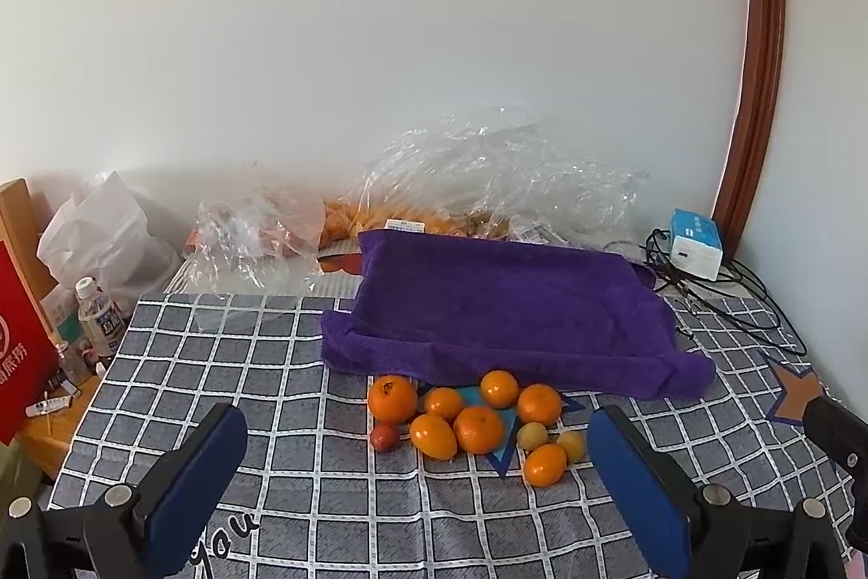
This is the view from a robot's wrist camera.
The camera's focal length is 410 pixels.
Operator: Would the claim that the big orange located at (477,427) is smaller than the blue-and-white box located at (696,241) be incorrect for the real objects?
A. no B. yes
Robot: A. no
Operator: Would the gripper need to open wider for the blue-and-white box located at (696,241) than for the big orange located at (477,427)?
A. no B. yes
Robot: B. yes
